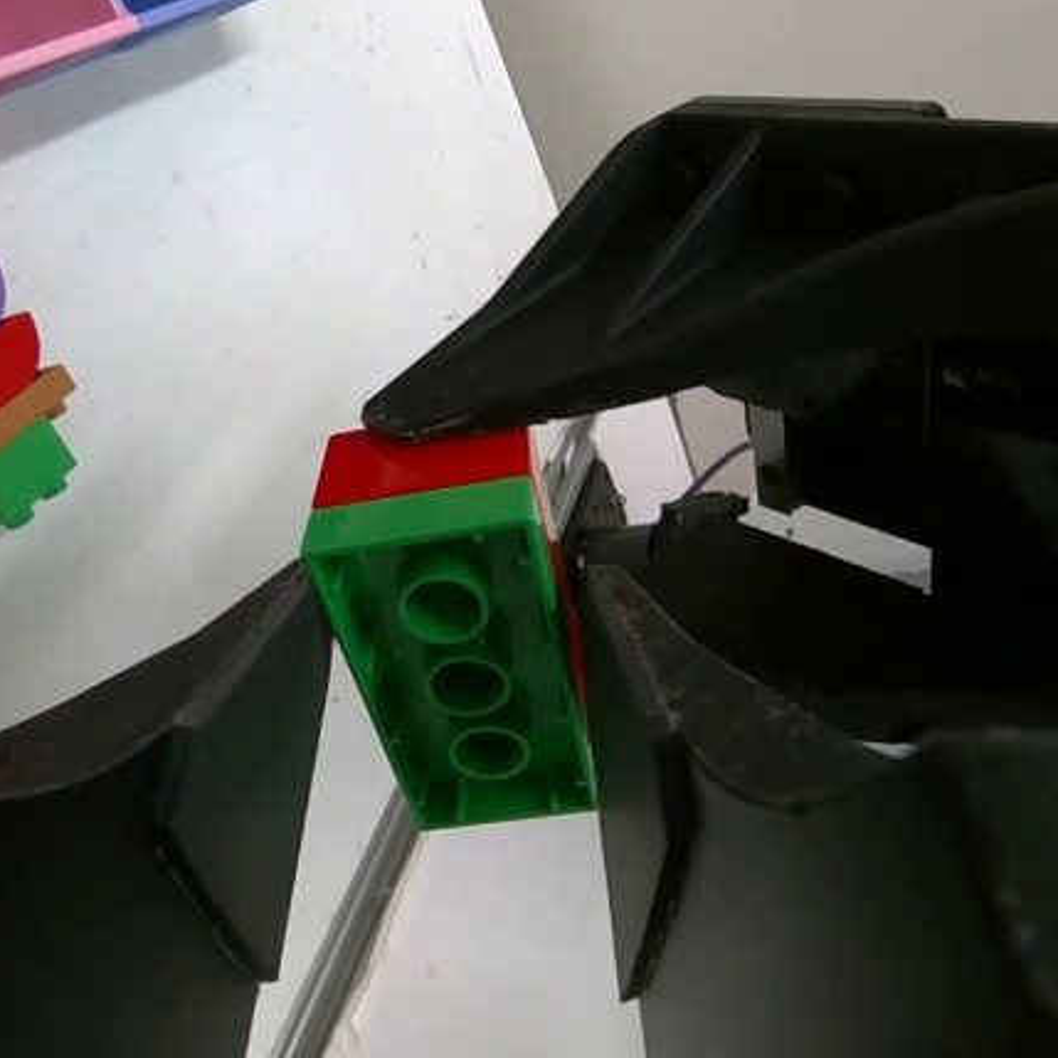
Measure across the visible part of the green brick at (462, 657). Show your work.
True size: about 3.2 cm
Endpoints: (356, 678), (566, 638)
Apparent size = sqrt((566 - 356)^2 + (678 - 638)^2) = 214 px
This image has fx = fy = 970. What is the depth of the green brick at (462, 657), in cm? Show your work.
Depth = focal length * true size / apparent size = 970 * 3.2 / 214 = 14.5 cm
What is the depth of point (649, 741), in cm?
8.4
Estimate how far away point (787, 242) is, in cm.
15.1
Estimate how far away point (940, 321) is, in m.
0.129
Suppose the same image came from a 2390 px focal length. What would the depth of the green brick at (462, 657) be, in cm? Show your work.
Depth = focal length * true size / apparent size = 2390 * 3.2 / 214 = 35.7 cm
